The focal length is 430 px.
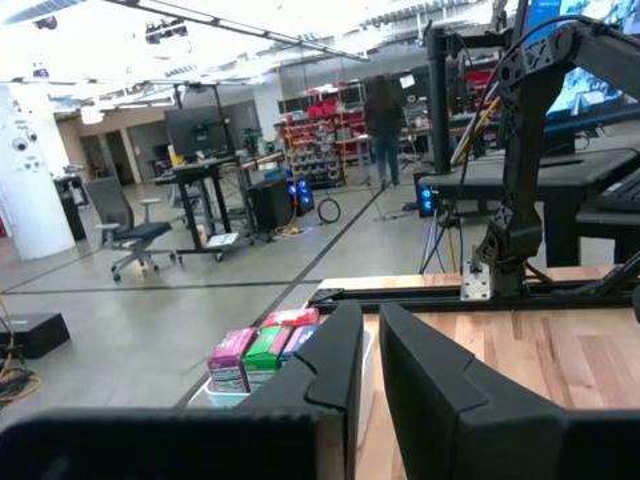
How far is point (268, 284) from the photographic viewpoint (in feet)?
9.247

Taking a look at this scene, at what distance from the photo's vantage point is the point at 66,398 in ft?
6.758

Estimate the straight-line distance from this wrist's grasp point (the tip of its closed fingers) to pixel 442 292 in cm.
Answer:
66.7

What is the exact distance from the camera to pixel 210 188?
382.7 centimetres

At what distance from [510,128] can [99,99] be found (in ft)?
16.986

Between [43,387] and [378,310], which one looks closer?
[378,310]

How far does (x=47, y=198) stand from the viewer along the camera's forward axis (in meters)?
4.372

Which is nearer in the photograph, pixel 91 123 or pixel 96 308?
pixel 96 308

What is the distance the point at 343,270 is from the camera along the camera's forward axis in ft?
9.002

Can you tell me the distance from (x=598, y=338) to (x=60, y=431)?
2.150ft

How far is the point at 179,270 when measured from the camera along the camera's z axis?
136.32 inches

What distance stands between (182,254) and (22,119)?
6.825ft

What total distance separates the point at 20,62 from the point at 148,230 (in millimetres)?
2328

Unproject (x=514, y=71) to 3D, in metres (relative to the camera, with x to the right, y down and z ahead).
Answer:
(0.250, -0.218, 0.549)

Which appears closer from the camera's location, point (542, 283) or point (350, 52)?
point (542, 283)

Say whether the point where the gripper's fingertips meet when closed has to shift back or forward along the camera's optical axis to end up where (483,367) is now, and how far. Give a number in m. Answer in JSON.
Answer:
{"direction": "back", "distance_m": 0.039}

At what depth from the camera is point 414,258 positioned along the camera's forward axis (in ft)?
8.772

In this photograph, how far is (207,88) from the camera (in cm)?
472.2

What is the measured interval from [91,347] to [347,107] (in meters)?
3.526

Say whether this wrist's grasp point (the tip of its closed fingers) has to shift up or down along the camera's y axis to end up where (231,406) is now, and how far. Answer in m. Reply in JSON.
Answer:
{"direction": "down", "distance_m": 0.172}

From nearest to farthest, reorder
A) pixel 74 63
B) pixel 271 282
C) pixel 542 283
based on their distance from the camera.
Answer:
pixel 542 283 → pixel 271 282 → pixel 74 63

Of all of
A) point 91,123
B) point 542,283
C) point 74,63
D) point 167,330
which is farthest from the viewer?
point 91,123

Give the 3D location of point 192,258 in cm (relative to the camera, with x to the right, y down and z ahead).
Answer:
(-108.4, 15.4, 370.3)

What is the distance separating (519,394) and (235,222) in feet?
12.789

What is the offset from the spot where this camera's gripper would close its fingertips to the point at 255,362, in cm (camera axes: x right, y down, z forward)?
(-8.3, 11.4, 36.4)

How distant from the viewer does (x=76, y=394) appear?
206.6 cm

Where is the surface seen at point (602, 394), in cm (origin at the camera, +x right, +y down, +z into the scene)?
(31.2, 17.0, 46.4)
